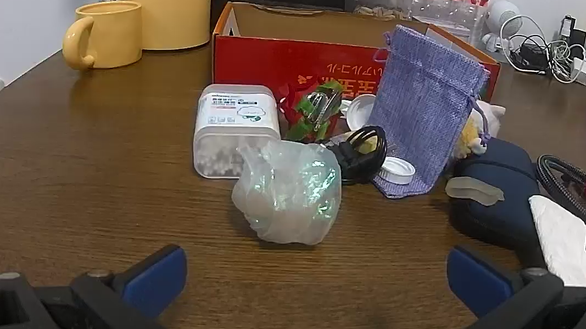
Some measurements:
The distance between the lens and the white plastic container at (233, 116) is 0.298 m.
The real width of the iridescent plastic bag at (288, 188) is roughly 0.060 m.
For the purple cloth pouch at (429, 86) versus the red cardboard box, closer to the camera is the purple cloth pouch.
From the purple cloth pouch at (429, 86) to the red cardboard box at (267, 47) it is 0.172 m.
